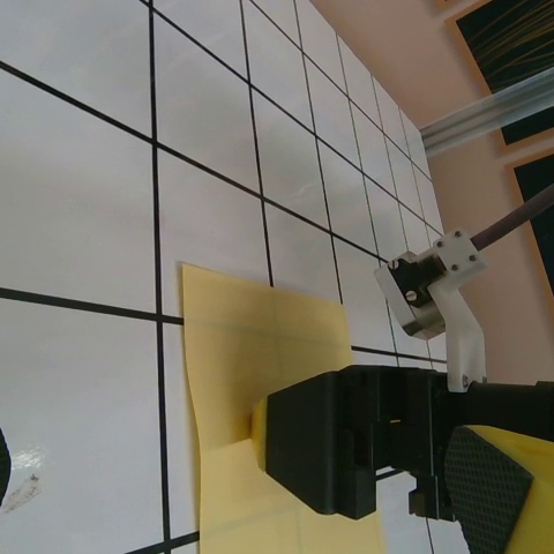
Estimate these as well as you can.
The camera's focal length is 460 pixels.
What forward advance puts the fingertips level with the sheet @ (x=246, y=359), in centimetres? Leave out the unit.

14.9

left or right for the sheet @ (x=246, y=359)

right

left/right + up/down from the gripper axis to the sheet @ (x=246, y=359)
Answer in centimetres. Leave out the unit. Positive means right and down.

[1.3, 8.8]

